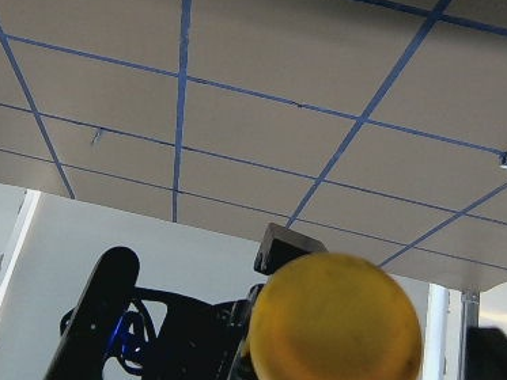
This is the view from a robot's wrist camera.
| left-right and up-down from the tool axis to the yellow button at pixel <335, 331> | 2.5cm right; 2.8cm down |
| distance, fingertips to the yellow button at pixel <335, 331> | 8.2cm |
